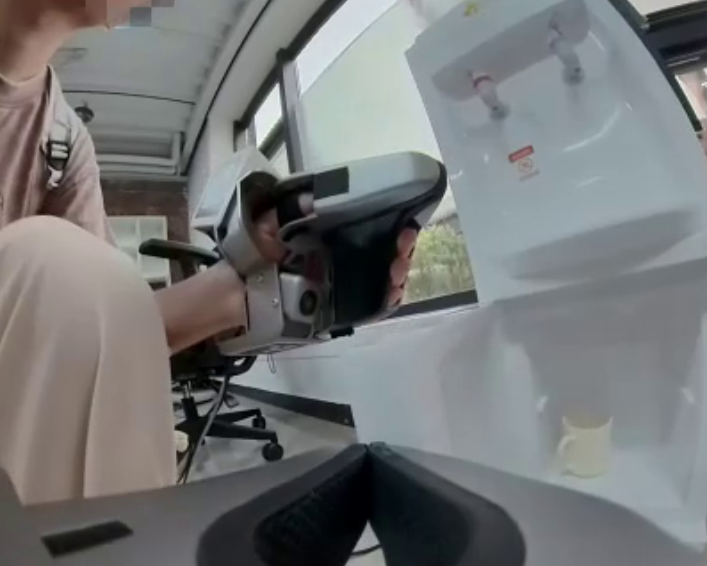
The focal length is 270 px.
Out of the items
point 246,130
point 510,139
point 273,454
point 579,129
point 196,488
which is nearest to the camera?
point 196,488

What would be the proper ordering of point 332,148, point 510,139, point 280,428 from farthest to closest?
point 332,148
point 280,428
point 510,139

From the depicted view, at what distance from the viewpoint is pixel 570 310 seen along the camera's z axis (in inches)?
10.23

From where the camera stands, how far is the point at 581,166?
250 mm

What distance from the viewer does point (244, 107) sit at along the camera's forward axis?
93.46 inches

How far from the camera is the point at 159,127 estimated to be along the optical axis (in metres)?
2.588

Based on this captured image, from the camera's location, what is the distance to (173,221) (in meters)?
2.949

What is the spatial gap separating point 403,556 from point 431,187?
176 mm

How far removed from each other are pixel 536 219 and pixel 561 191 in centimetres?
4.7

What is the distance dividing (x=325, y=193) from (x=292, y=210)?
0.093ft

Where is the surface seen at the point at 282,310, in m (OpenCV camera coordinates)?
(-0.045, 0.017, 0.168)

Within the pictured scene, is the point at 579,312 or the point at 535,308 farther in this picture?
the point at 535,308

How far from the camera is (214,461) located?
899mm

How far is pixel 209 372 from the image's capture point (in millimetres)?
946

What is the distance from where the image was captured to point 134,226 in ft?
8.863

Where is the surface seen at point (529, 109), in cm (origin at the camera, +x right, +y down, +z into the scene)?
(22.7, -23.6, 28.9)

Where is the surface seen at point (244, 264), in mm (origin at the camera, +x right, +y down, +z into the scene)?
(-72, -13, 174)

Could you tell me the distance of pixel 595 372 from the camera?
0.878 feet

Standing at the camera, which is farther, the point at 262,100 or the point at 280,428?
the point at 262,100

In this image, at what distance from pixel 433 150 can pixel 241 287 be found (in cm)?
112.3

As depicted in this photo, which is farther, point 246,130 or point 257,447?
point 246,130

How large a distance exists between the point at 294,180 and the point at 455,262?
97.6 cm

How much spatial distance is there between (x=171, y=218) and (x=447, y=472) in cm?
372.9
